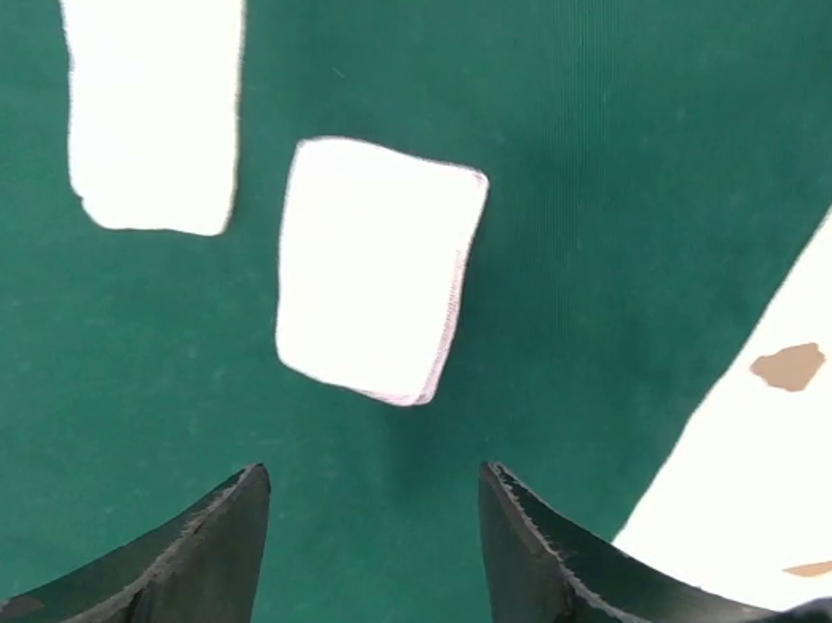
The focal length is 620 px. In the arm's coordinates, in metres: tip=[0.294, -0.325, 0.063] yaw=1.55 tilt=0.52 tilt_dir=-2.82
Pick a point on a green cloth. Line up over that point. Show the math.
Green cloth: pixel (665, 134)
Where the gripper would land: (403, 408)
Offset right in the picture ≈ 0.062 m
Offset up in the picture ≈ 0.076 m
Picture right, in the arm's axes = (cos(yaw), sin(yaw)) = (cos(1.55), sin(1.55)) = (0.021, 1.000)
Picture up, in the arm's axes = (-sin(yaw), cos(yaw)) = (-1.000, 0.021)
Move = offset right × picture right + offset up × picture up = 0.062 × (0.021, 1.000) + 0.076 × (-1.000, 0.021) = (-0.075, 0.064) m
Target = tip + move = (0.294, -0.325) + (-0.075, 0.064) = (0.219, -0.261) m
Length of the move = √((-0.075)² + 0.064²) = 0.099 m
Already lined up (within 0.02 m)? 0.099 ≥ 0.02, so no
